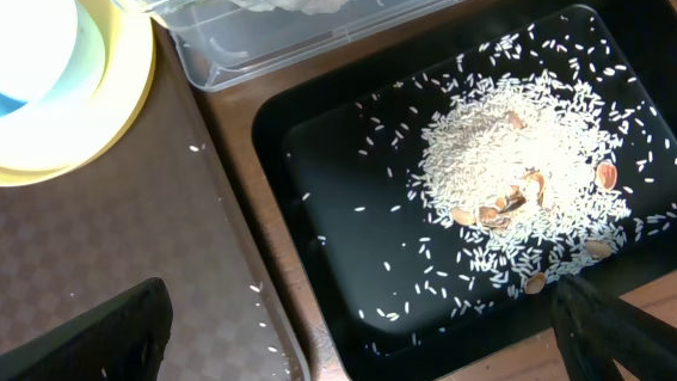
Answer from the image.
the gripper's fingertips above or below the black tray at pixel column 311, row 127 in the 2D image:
below
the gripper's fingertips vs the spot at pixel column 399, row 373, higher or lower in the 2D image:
higher
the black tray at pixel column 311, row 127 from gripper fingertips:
8 inches
